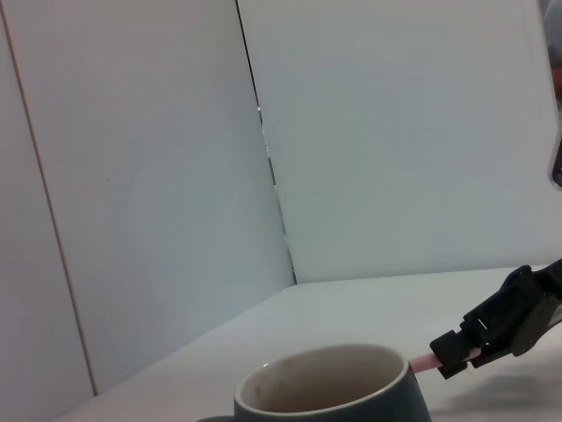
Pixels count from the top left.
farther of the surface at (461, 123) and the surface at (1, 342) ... The surface at (461, 123)
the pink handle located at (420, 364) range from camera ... 0.38m
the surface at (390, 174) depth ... 0.80m
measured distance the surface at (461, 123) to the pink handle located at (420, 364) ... 0.43m
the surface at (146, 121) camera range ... 0.69m
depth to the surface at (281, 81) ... 0.86m
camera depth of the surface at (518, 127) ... 0.70m
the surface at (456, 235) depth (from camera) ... 0.77m
